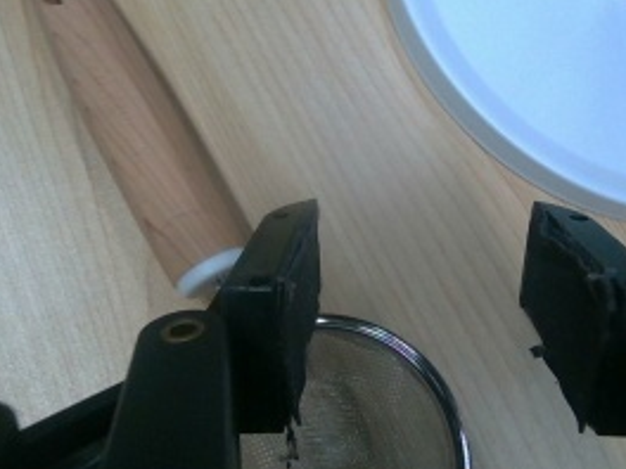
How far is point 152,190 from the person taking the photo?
13.7 cm

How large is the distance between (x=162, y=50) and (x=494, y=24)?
118mm

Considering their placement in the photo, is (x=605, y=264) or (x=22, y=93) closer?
(x=605, y=264)

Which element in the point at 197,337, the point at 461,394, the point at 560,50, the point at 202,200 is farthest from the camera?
the point at 560,50

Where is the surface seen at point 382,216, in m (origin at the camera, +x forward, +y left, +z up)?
(0.170, -0.024, 0.006)

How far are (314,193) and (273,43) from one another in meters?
0.057

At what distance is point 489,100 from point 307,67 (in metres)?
0.065

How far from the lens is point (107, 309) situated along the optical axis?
0.495ft

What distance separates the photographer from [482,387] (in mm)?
159

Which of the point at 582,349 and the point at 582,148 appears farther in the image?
the point at 582,148

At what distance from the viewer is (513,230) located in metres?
0.175

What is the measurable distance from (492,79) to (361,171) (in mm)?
59

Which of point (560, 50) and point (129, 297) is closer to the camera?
point (129, 297)

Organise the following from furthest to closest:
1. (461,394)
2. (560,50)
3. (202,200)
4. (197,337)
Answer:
(560,50)
(461,394)
(202,200)
(197,337)

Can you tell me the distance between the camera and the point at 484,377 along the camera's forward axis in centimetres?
16.0

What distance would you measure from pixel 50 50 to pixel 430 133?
0.126 meters

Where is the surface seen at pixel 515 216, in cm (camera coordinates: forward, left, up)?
(17.6, -7.2, 0.6)

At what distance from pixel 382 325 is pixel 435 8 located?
0.377 feet

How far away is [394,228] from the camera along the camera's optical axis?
169mm

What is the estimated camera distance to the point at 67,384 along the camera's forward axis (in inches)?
5.69

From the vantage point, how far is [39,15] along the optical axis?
6.54 inches

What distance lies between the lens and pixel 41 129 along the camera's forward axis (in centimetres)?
16.2

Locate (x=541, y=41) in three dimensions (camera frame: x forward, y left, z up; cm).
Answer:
(18.4, -8.7, 7.3)
